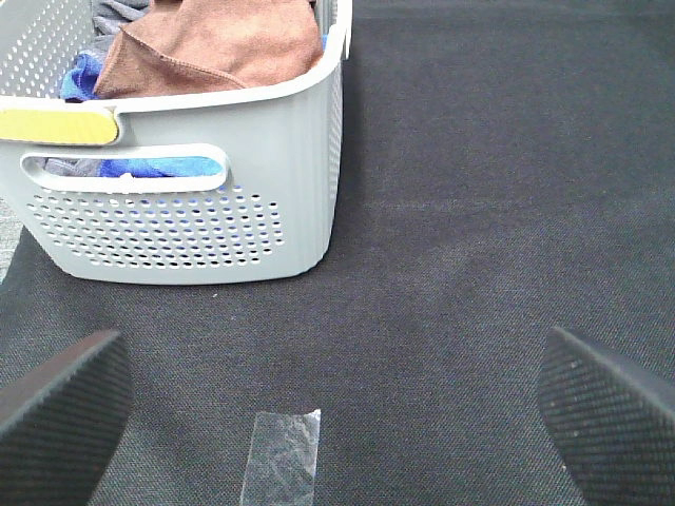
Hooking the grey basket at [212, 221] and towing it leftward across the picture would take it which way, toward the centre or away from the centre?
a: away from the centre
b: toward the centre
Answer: a
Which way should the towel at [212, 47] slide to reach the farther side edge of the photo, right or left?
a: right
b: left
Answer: a
